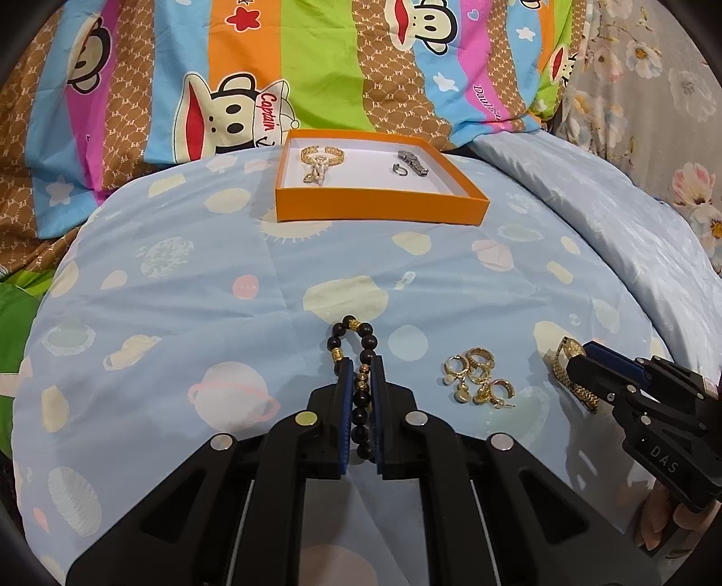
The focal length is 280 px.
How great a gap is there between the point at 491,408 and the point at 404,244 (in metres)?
0.14

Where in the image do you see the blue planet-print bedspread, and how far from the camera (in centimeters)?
(180, 293), 16.7 centimeters

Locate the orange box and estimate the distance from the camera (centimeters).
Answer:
[379,209], 23.9 centimeters

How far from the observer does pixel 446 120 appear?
0.43 metres

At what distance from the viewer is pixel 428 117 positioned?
43.4 cm

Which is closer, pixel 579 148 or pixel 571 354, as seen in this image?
pixel 571 354

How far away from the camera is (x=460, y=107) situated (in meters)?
0.46

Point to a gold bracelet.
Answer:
[317,158]

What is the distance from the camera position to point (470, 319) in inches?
7.12

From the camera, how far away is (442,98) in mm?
459

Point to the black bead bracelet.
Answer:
(356, 355)

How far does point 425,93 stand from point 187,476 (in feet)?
2.10

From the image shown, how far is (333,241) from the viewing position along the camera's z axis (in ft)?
0.72

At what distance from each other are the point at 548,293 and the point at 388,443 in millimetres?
222

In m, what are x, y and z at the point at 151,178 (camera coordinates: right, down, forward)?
(-0.289, -0.158, 0.278)

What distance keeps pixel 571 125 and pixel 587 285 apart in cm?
108.6

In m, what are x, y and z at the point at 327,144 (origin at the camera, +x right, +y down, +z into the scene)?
(-0.049, -0.219, 0.365)

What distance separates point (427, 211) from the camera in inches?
9.79

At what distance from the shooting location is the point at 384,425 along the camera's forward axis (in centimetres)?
7.1

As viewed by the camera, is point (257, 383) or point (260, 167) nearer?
point (257, 383)

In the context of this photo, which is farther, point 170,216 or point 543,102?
point 543,102
